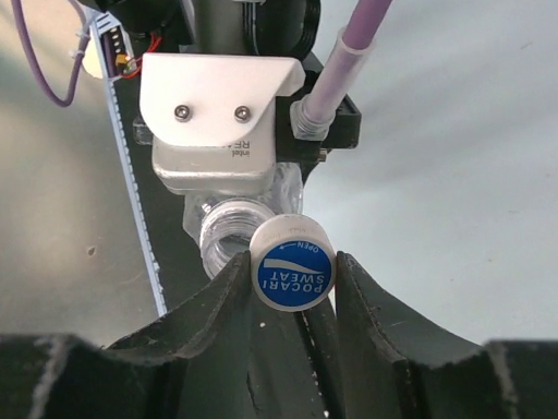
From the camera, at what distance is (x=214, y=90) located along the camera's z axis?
0.471ft

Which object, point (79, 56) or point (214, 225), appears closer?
point (214, 225)

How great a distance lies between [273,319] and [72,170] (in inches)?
18.14

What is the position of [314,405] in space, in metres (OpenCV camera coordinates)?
(0.030, 0.163, 0.351)

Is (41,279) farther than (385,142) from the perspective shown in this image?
Yes

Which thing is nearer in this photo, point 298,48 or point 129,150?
point 298,48

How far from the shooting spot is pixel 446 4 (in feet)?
1.258

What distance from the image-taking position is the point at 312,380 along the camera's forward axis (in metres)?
0.356

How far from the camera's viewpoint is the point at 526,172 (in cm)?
33.4

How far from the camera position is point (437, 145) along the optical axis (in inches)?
14.24

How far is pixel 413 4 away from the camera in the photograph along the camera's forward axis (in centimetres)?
39.4

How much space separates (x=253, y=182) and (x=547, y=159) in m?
0.292

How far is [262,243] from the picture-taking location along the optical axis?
0.136 meters

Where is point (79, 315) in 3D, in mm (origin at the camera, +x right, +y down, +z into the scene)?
(-205, 109, 443)

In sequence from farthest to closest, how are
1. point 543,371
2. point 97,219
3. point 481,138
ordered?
1. point 97,219
2. point 481,138
3. point 543,371

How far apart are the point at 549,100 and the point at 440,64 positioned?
0.311 ft

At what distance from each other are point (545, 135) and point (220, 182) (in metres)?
0.307

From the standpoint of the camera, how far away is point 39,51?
54.5 cm

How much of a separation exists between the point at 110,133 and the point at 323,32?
0.836ft

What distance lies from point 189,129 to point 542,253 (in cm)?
30.0

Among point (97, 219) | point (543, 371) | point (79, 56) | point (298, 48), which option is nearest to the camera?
point (543, 371)

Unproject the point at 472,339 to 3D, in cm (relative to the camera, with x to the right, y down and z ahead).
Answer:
(15.1, 10.2, 32.4)

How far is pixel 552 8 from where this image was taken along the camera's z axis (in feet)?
1.155
